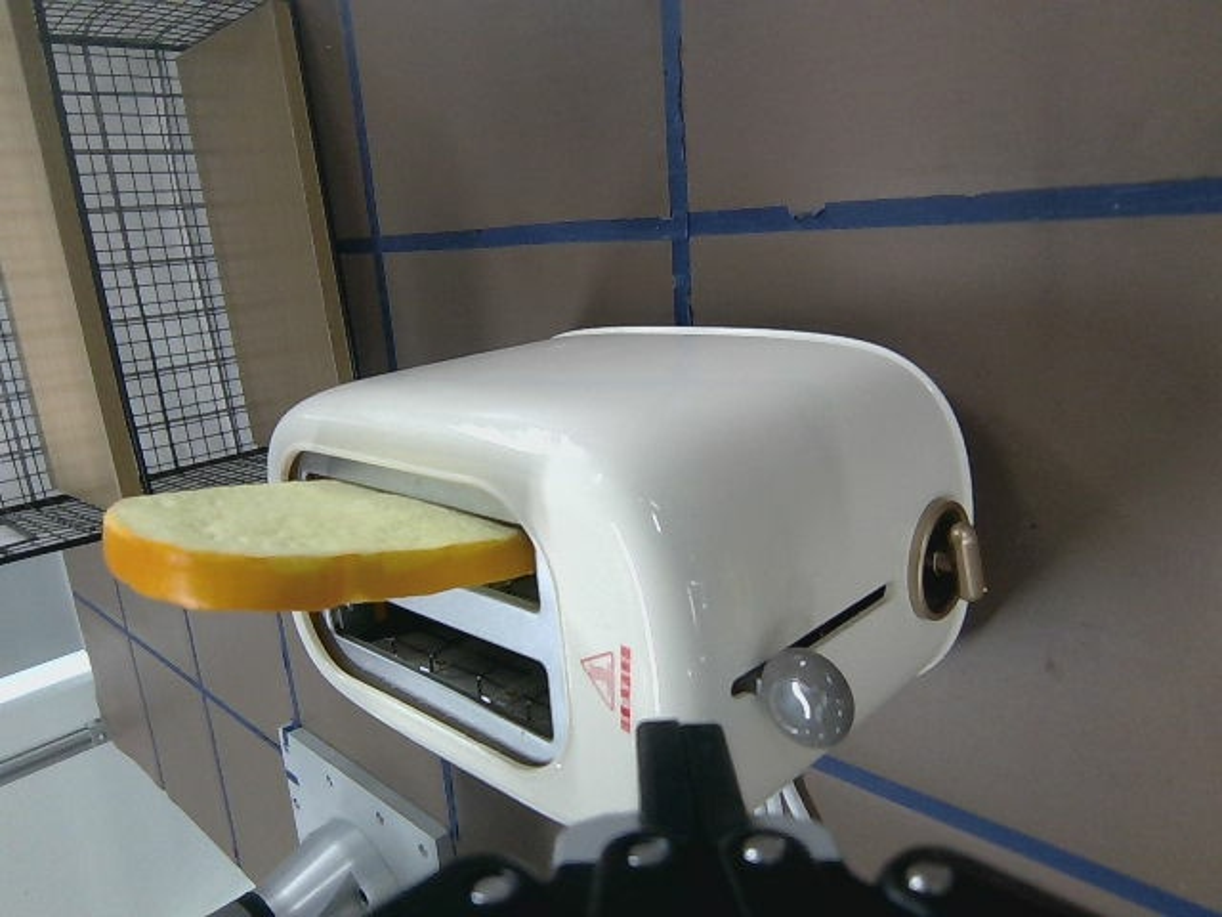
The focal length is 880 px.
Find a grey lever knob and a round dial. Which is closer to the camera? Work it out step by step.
Grey lever knob: pixel (804, 698), depth ~ 21.4 cm
Round dial: pixel (949, 562), depth ~ 28.5 cm
Comparison: 21.4 < 28.5
Closer: grey lever knob
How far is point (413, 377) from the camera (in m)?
0.320
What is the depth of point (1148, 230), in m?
0.263
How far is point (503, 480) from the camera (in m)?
0.241
